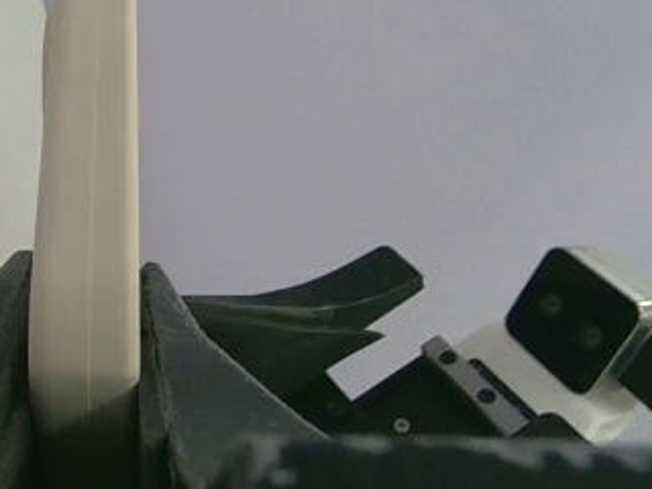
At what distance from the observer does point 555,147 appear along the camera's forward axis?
32.27 inches

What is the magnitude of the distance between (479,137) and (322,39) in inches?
6.45

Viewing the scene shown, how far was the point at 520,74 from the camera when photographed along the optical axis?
81.7cm

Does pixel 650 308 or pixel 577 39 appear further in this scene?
pixel 577 39

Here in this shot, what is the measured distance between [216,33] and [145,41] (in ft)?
0.23

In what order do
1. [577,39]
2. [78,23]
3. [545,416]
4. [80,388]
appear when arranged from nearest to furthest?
[80,388] < [78,23] < [545,416] < [577,39]

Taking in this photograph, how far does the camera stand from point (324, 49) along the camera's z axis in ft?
2.70

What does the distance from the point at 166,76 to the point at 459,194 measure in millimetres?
290

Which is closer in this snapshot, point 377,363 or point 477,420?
point 477,420

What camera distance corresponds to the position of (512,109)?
819 mm

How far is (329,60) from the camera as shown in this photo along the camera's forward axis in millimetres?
824

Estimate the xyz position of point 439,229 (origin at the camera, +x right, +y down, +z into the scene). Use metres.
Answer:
(0.096, -0.015, 0.829)

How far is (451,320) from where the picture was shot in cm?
83.3

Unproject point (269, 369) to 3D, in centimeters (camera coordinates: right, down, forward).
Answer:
(-2.0, 4.3, 31.2)

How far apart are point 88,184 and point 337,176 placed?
0.73 meters

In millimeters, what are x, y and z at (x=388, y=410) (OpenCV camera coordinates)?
(21, 61, 345)

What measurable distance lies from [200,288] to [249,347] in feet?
1.82

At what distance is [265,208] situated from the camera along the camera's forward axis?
835 millimetres

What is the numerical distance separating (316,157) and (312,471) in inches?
31.50

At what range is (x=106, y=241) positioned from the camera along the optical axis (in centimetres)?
10.2

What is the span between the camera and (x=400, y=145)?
32.50 inches

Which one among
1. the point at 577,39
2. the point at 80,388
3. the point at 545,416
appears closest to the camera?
the point at 80,388
